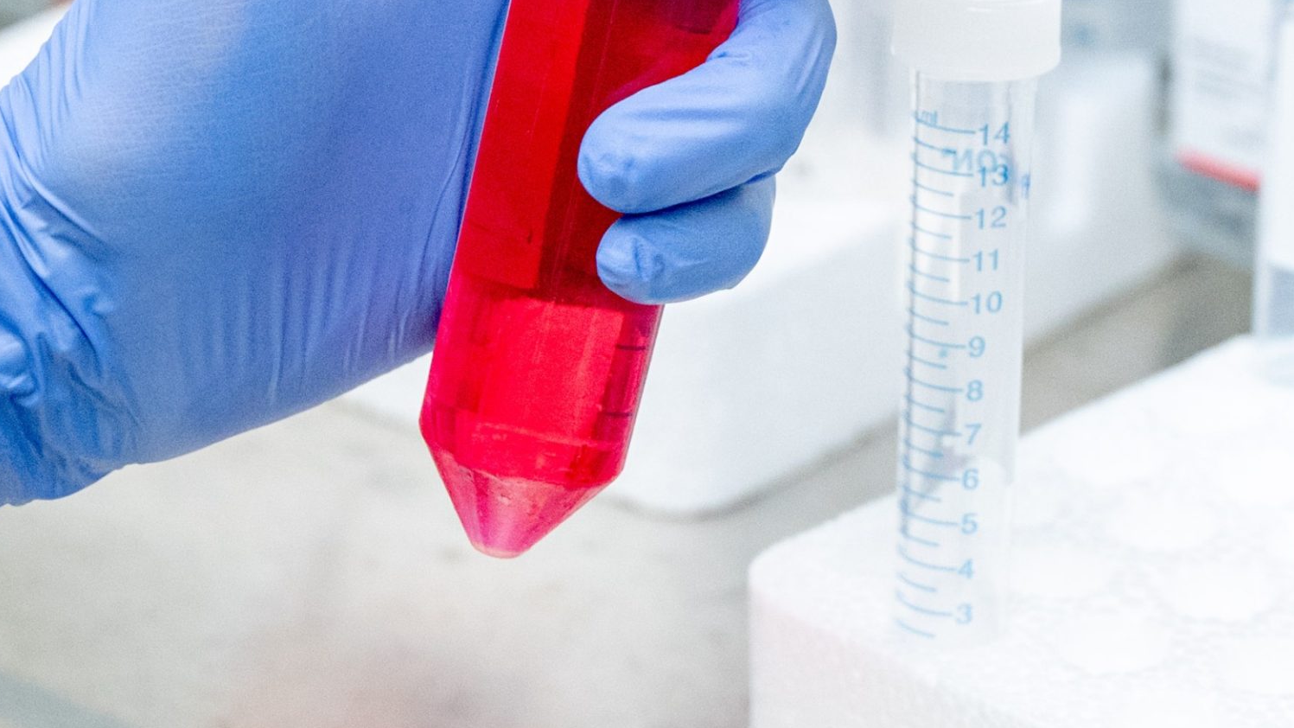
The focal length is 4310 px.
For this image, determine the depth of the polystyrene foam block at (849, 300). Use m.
Roughly 0.71 meters from the viewpoint.
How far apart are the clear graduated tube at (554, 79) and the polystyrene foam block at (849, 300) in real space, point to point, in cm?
I get 16 centimeters.
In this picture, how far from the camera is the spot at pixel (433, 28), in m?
Approximately 0.59 meters.
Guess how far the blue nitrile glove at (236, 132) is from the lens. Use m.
Roughly 0.58 meters from the viewpoint.
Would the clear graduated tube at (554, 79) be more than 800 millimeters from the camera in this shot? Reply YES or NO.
NO
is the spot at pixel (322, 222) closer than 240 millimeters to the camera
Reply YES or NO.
NO
